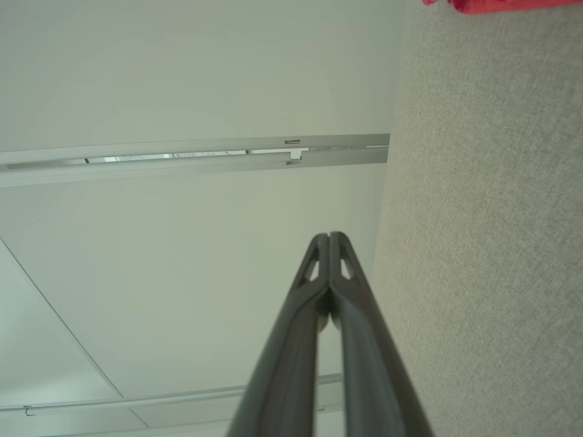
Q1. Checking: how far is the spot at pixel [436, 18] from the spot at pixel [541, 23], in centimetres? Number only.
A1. 12.0

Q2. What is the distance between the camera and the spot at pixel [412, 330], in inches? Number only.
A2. 11.8

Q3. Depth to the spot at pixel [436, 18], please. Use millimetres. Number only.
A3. 222

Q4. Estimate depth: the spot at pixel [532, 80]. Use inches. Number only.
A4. 5.2

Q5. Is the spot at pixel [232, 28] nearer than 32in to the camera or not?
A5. yes

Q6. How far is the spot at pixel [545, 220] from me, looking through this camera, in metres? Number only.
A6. 0.131

